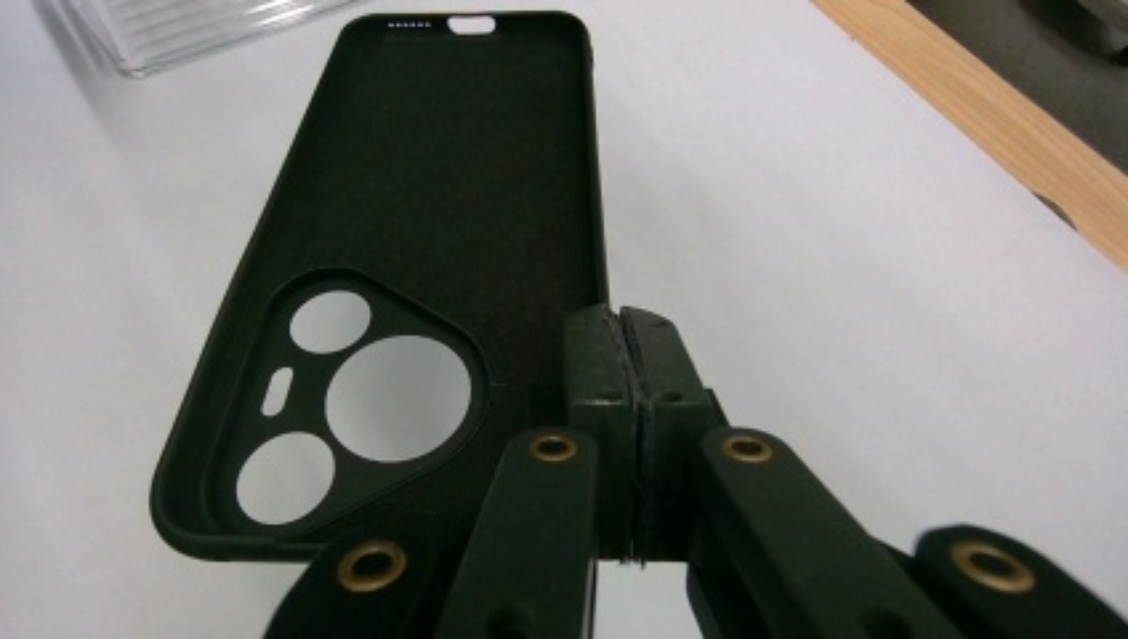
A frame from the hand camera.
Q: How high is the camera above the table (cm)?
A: 22.1 centimeters
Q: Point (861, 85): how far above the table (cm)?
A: 0.0 centimeters
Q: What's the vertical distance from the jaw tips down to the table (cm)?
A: 11.8 centimeters
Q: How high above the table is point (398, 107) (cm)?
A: 9.3 centimeters
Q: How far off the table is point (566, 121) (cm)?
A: 9.7 centimeters
